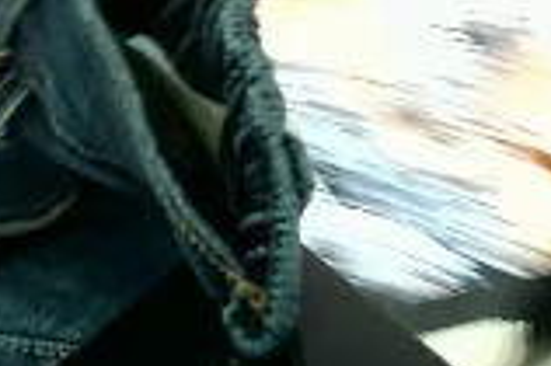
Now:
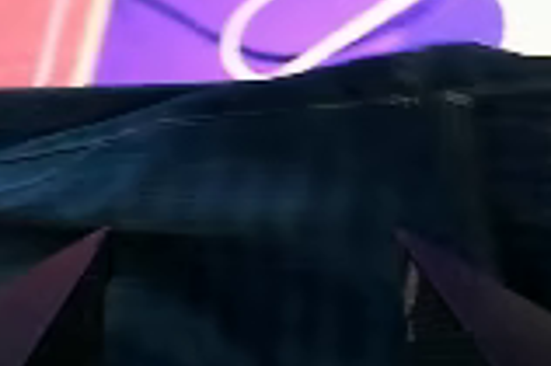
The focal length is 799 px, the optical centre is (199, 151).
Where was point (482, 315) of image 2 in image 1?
on the gripper
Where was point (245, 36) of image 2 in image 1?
out of view
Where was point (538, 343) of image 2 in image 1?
on the gripper
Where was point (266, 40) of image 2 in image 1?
out of view
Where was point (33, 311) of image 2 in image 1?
on the gripper
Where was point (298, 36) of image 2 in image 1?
out of view
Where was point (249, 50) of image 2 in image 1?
out of view
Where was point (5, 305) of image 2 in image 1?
on the gripper
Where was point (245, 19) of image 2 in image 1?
out of view
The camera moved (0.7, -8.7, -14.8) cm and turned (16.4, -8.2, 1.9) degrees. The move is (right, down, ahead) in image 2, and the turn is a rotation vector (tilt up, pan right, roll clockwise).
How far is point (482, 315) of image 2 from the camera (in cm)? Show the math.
Match in image 1: it moves with the camera, so can't triangulate
Depth by eye ≈ 14.0 cm
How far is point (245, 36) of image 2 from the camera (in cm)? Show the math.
Match in image 1: out of view, so can't triangulate
Depth by eye ≈ 45.1 cm
